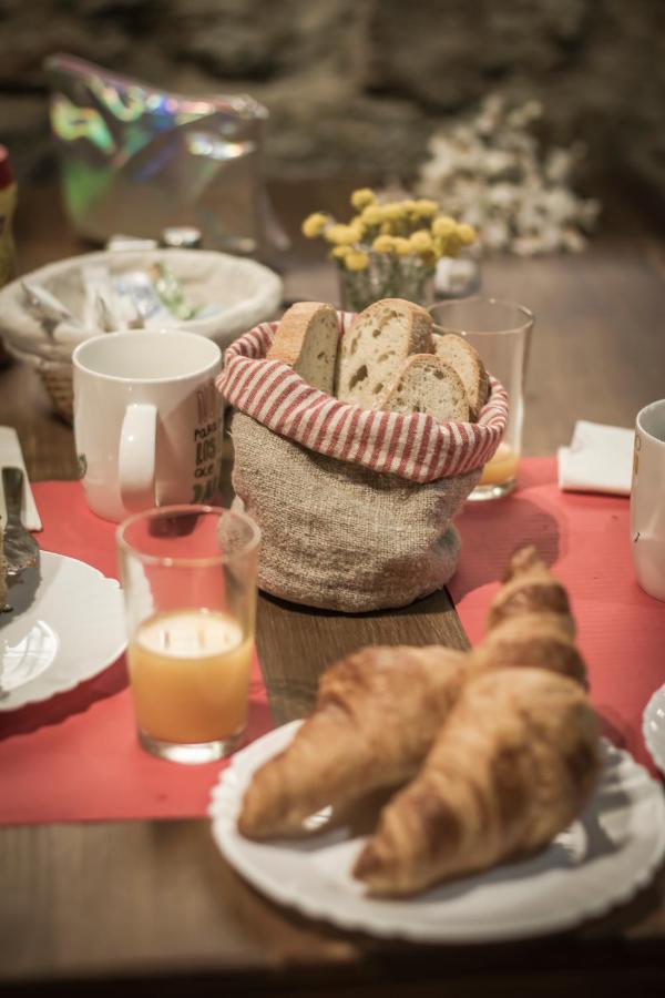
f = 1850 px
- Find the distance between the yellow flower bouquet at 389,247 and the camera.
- From the lens, the yellow flower bouquet at 389,247 is about 126.9 centimetres away.
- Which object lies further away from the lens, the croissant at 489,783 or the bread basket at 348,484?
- For the croissant at 489,783 versus the bread basket at 348,484, the deeper object is the bread basket.
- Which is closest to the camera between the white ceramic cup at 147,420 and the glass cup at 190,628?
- Of the two, the white ceramic cup at 147,420 and the glass cup at 190,628, the one nearest the camera is the glass cup.
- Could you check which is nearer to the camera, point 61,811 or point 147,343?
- Of point 61,811 and point 147,343, the shallower in depth is point 61,811.
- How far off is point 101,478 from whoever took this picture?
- In this image, the depth of point 101,478 is roughly 112.5 centimetres.
